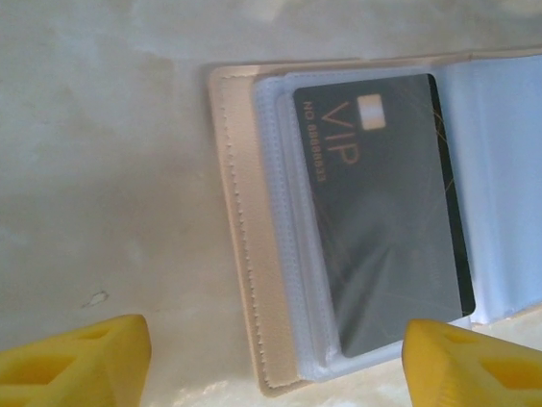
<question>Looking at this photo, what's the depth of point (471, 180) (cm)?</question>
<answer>13.7 centimeters</answer>
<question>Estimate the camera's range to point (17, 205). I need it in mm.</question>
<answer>108 millimeters</answer>
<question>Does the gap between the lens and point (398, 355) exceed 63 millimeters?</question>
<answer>yes</answer>
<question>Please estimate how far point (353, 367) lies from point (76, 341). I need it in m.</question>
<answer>0.086 meters</answer>
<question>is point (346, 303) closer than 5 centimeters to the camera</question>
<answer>no</answer>
